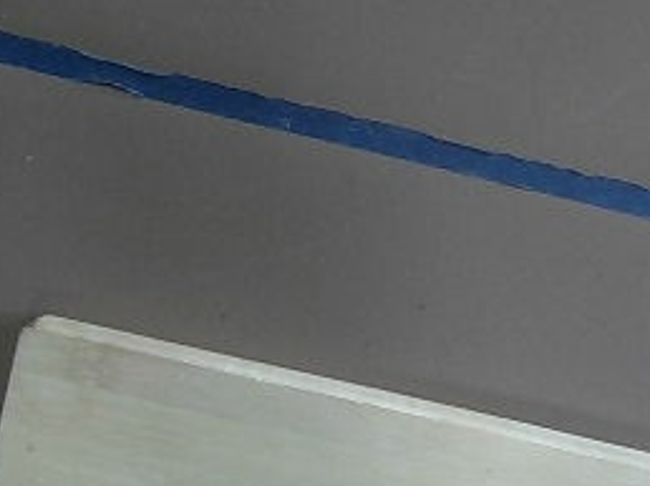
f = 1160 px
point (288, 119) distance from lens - 373 millimeters
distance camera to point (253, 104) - 373 millimeters
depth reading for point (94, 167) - 380 millimeters
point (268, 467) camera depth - 376 millimeters
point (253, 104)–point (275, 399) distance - 94 millimeters
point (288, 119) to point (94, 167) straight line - 64 millimeters
